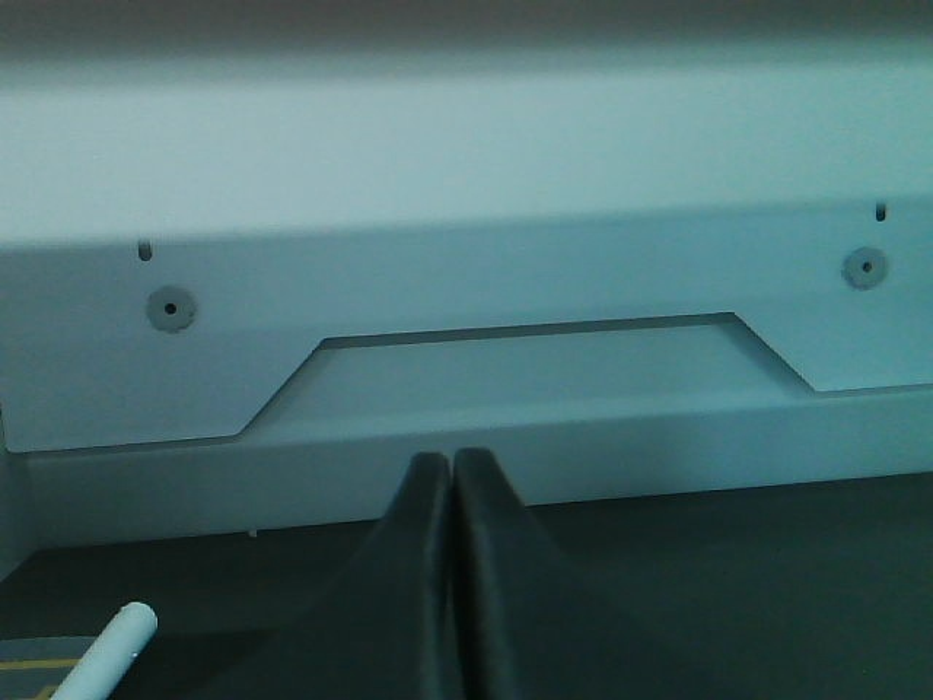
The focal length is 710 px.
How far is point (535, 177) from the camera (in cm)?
84.9
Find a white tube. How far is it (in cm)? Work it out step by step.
Location: (127, 633)
Opposite edges: (92, 646), (124, 671)
Size in the image = sqrt((124 - 92)^2 + (671 - 646)^2) = 41 px
True size: about 3.2 cm
Distance = focal length * true size / size in the image = 710 * 3.2 / 41 = 55.4 cm
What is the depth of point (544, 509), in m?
0.90
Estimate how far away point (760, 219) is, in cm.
87.8
